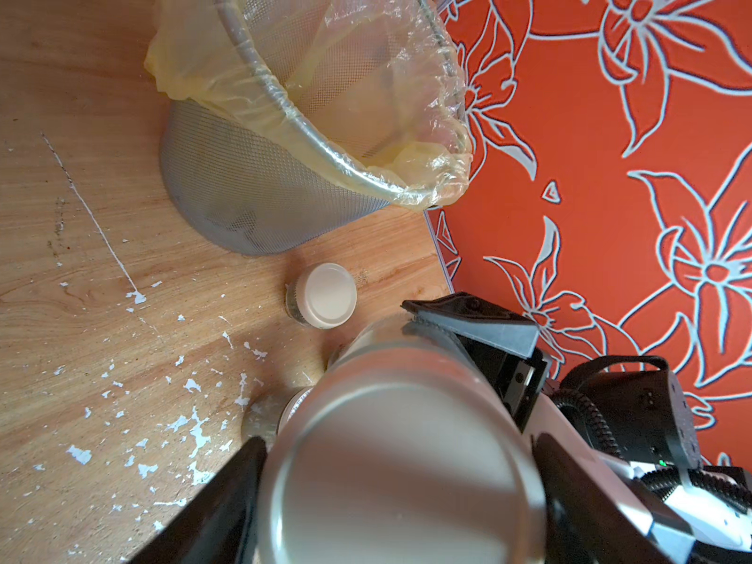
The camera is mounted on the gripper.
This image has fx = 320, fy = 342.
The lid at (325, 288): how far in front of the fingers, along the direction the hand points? approx. 300 millimetres
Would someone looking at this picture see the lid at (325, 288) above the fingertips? yes
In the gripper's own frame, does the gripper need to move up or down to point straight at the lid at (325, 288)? down
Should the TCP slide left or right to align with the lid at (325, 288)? left
